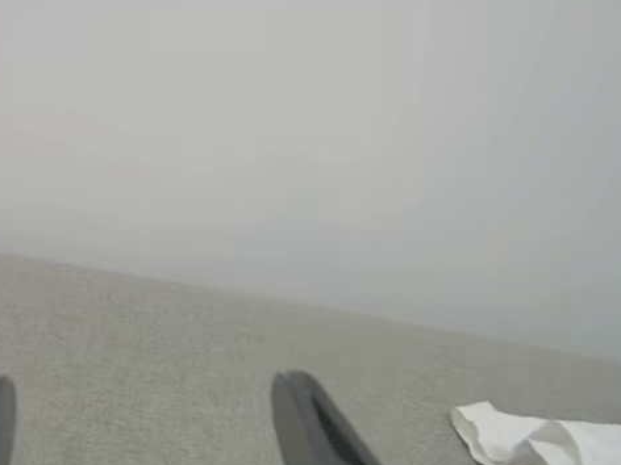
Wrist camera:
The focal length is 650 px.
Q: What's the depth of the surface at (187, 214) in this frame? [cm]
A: 58.5 centimetres
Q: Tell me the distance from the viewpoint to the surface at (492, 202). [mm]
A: 634 millimetres
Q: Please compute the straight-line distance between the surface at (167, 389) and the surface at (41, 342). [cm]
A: 8.0 centimetres
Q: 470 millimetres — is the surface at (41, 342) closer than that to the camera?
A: yes
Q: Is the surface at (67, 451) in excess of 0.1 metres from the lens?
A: yes
